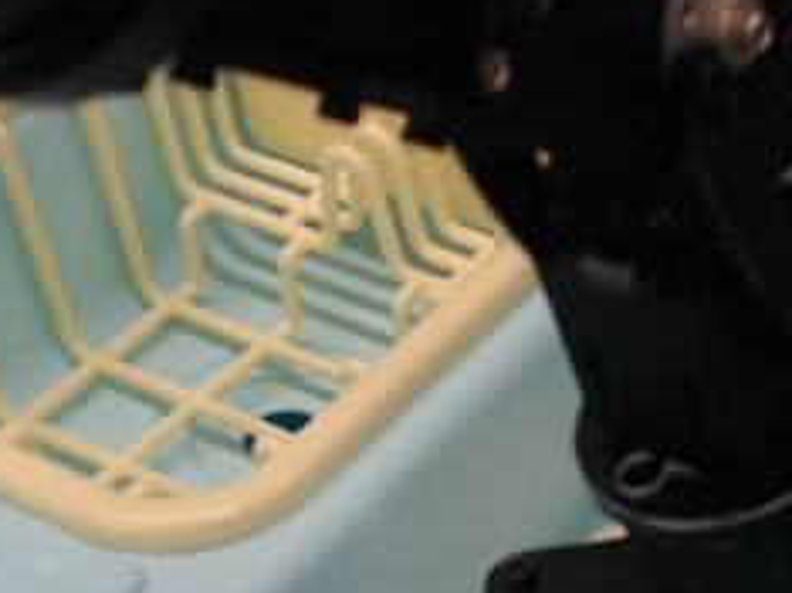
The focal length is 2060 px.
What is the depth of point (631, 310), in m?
0.25
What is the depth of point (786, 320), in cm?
24.0
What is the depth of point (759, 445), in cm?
25.8
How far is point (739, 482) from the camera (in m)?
0.26
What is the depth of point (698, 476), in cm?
26.5
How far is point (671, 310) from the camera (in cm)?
24.3
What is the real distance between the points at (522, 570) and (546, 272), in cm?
8.2
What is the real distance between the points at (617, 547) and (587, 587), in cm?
0.9
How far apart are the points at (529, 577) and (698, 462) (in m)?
0.07
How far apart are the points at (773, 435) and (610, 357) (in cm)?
2.3
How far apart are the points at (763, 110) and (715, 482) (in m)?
0.06
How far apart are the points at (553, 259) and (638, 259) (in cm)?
1.3
